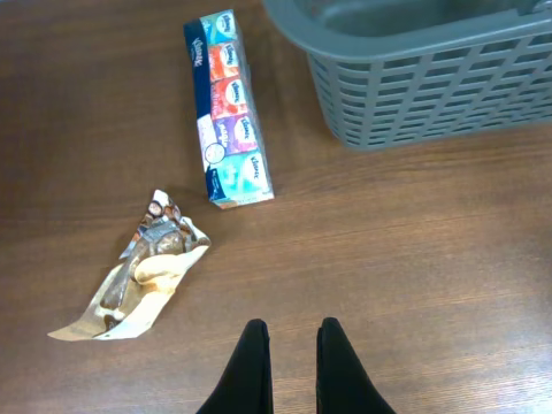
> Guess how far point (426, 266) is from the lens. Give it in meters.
0.451 m, roughly.
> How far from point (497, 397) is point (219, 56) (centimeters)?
I'd say 54.0 cm.
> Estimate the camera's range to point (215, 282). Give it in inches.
19.2 in or so.
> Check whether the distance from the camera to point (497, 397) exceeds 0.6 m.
no
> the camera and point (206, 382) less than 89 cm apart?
yes
